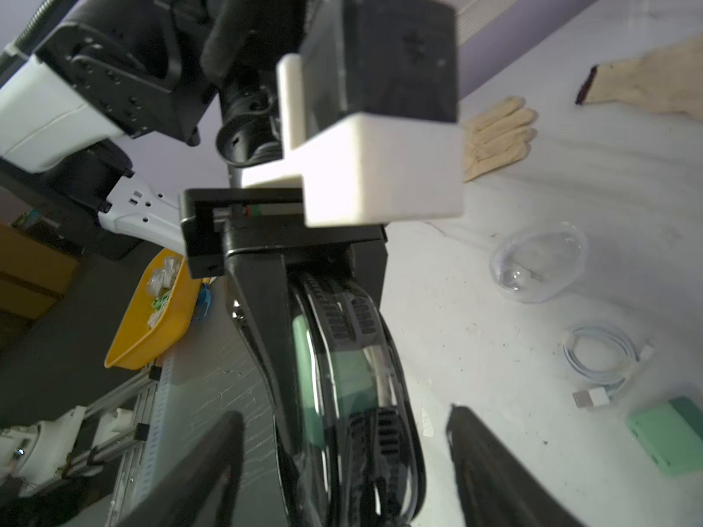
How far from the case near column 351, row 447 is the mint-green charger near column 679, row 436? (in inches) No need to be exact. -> 11 in
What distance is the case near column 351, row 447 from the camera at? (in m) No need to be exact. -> 0.11 m
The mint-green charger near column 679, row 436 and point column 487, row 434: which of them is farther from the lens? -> the mint-green charger near column 679, row 436
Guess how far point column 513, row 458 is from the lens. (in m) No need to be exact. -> 0.07 m
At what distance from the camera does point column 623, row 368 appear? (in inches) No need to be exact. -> 11 in
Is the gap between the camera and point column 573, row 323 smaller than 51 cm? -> yes
